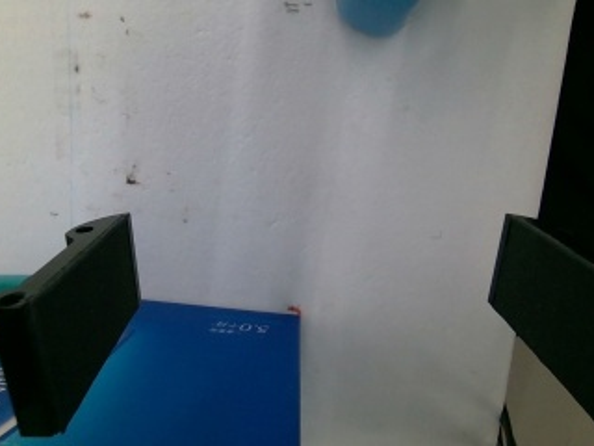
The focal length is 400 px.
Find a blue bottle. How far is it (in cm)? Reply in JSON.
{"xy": [375, 17], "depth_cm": 23.1}
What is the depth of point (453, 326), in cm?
25.8
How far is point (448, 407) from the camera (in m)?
0.266
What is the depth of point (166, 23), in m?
0.240
